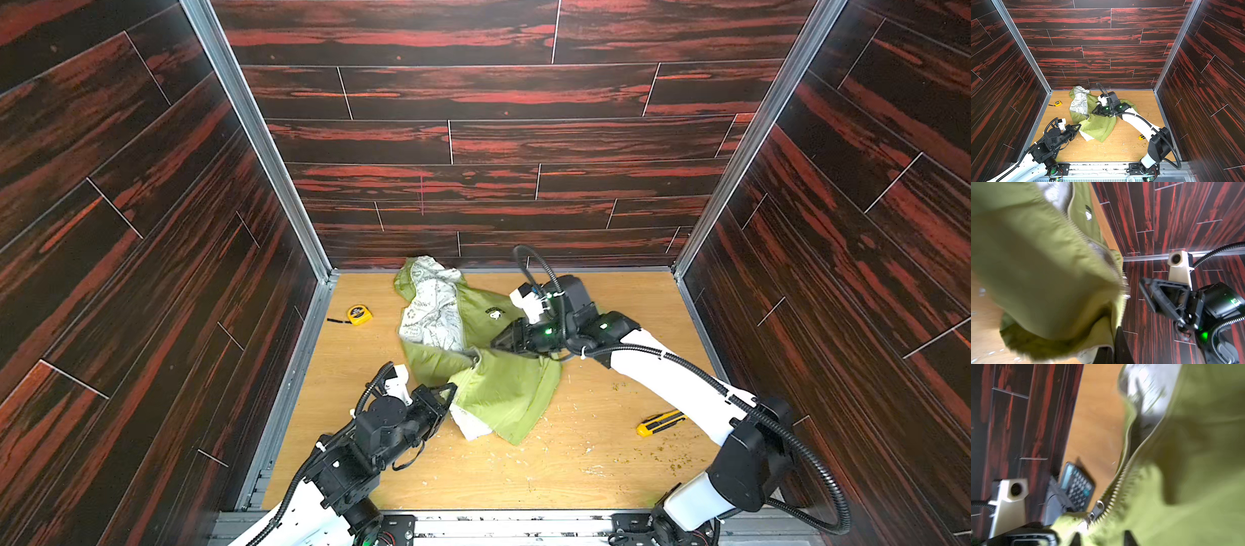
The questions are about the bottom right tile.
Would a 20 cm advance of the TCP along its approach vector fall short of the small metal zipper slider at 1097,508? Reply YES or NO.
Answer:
NO.
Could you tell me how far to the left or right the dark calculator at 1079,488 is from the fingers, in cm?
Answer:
Just about 7 cm to the left.
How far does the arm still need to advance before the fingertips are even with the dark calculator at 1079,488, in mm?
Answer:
Something like 342 mm.
